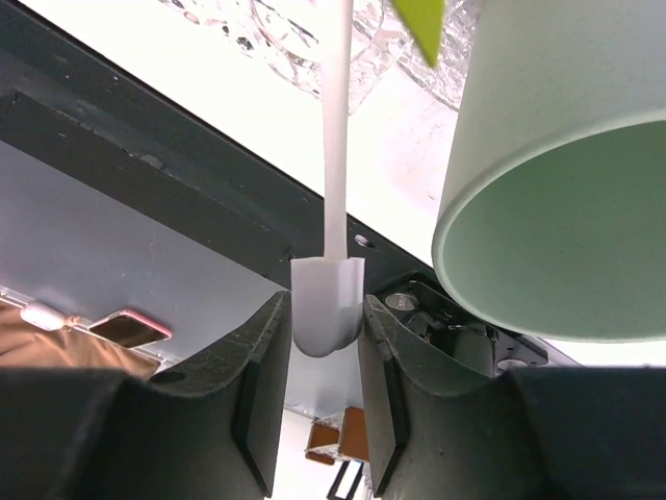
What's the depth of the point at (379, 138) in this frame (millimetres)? 245 mm.
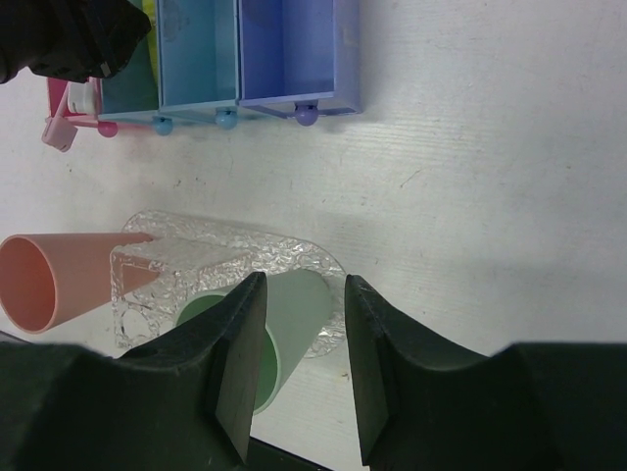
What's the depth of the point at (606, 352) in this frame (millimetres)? 33 mm.
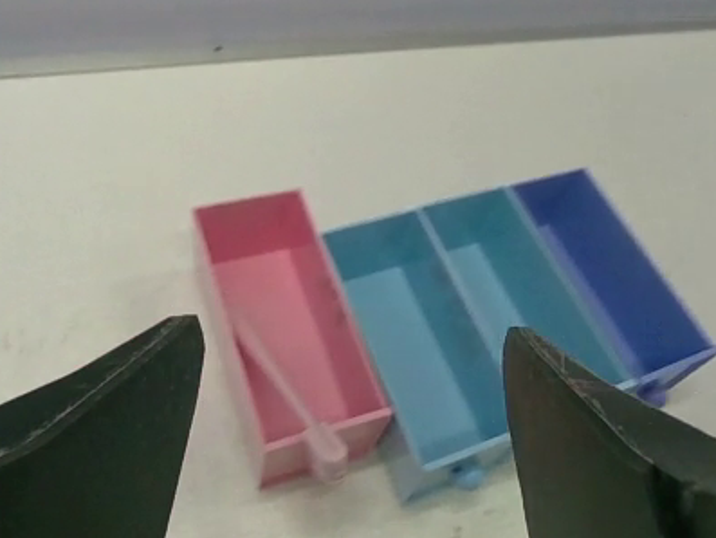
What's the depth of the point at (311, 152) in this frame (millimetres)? 589 mm.
